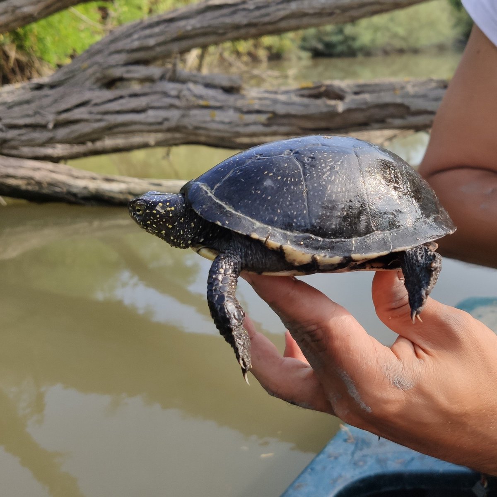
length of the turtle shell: 0.140 m
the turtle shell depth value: 0.356 m
